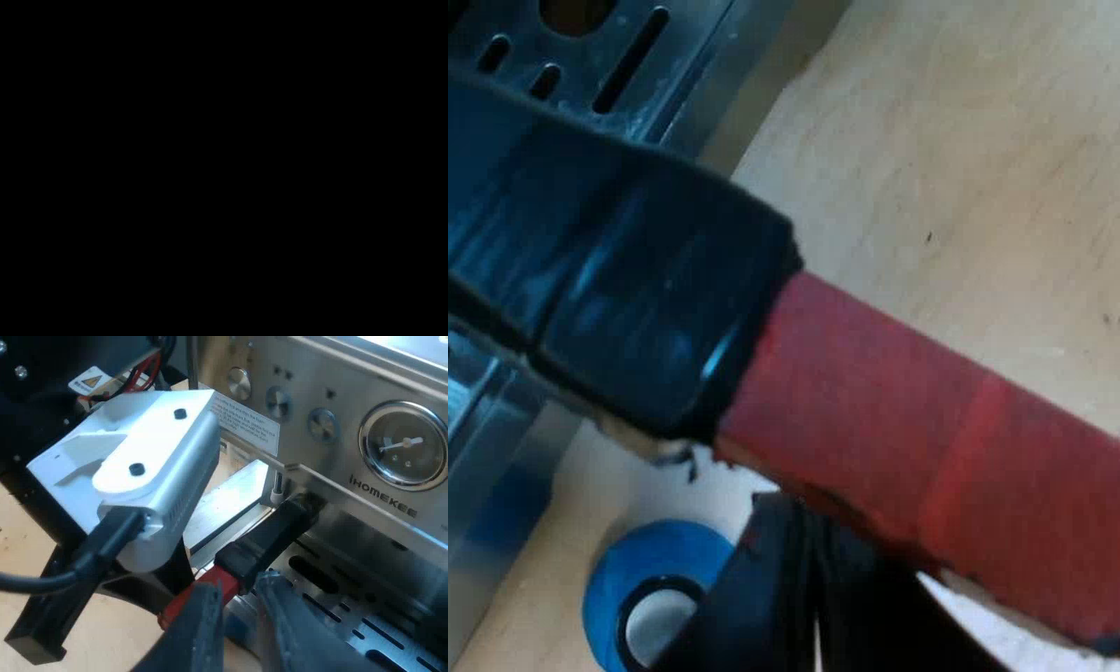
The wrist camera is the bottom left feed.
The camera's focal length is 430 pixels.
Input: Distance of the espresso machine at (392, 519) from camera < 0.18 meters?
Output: No.
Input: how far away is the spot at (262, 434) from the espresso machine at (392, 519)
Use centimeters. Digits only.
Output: 9.2
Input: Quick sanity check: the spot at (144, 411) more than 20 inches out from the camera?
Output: No.
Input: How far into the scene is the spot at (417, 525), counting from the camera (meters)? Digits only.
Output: 0.221
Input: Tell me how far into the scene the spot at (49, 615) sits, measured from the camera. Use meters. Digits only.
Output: 0.184
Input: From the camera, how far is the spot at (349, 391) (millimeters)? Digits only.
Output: 207
